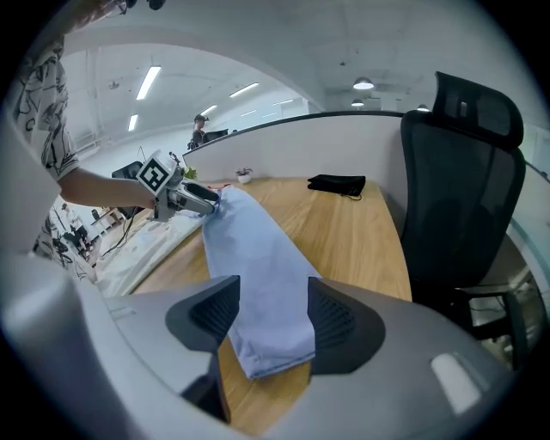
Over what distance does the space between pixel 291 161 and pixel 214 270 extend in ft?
1.655

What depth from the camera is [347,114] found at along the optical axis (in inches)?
13.68

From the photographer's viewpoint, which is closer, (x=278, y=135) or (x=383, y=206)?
(x=383, y=206)

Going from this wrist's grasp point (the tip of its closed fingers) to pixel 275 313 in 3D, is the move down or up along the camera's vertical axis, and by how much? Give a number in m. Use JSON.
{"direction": "down", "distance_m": 0.064}

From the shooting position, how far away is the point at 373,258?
0.562 ft

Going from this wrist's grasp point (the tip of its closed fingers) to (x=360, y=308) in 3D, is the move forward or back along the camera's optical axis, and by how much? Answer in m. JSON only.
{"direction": "back", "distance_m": 0.058}

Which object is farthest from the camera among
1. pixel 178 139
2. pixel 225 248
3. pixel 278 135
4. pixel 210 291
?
pixel 178 139

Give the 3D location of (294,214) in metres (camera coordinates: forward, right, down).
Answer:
(0.318, 0.049, -0.002)

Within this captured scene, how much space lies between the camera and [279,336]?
4.31 inches

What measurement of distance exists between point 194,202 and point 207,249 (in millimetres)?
108

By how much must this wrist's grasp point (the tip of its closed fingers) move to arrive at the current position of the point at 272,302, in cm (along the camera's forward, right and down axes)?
(3.9, 0.5, 5.6)

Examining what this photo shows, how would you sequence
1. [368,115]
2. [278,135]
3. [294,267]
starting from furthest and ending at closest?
[278,135] → [368,115] → [294,267]

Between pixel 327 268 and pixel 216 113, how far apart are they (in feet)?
23.853

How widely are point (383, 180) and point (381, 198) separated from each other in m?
0.159

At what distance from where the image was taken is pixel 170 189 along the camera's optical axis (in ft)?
0.757

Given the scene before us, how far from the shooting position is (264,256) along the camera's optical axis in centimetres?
21.6

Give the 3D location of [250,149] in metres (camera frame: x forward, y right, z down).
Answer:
(0.595, -0.118, -0.326)

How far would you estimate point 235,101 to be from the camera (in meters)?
4.437

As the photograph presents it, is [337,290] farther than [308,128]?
No

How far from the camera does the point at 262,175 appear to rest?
25.70 inches

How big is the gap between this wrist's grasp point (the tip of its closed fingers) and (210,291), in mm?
55

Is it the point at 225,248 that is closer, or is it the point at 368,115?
the point at 225,248

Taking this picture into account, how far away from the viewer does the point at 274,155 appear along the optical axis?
561 millimetres

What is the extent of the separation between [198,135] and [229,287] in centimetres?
280.3

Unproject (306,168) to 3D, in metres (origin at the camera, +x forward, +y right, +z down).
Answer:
(0.529, 0.135, -0.198)

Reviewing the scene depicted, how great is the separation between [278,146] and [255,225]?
15.73 inches

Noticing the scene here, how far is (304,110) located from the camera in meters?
3.899
